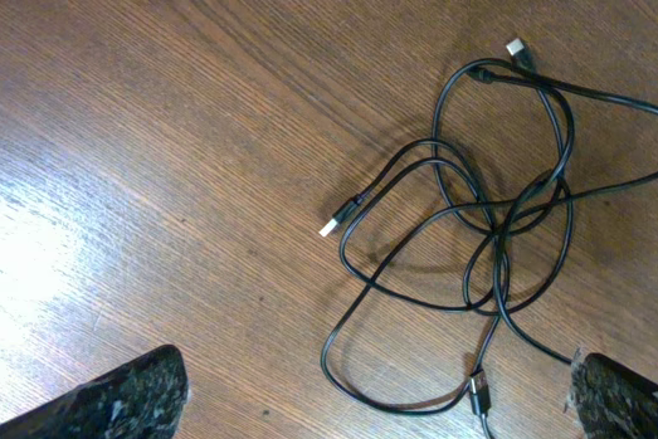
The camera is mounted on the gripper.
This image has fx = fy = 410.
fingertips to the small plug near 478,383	21 centimeters
